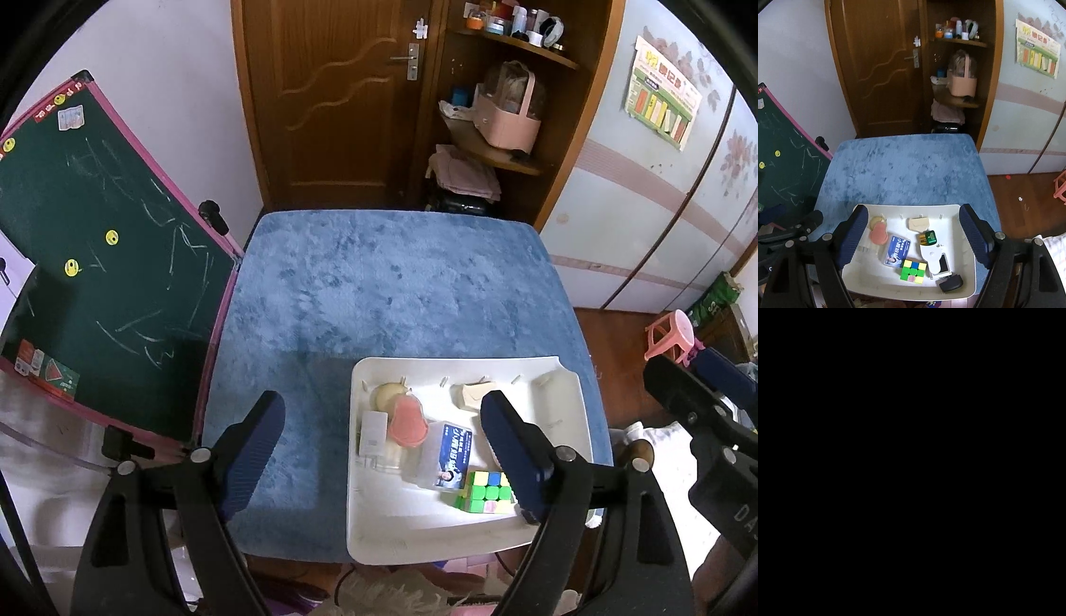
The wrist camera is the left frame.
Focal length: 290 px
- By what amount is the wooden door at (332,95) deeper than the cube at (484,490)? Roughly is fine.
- Approximately 737 mm
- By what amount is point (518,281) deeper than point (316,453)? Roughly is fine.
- Approximately 178 mm
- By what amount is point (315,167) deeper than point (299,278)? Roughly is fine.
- Approximately 852 mm
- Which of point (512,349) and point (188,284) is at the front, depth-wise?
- Point (512,349)
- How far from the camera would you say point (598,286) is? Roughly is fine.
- Approximately 1157 mm
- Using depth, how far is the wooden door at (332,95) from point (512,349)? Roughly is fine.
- Approximately 1270 mm
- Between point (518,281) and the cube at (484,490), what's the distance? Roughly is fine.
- Approximately 398 mm
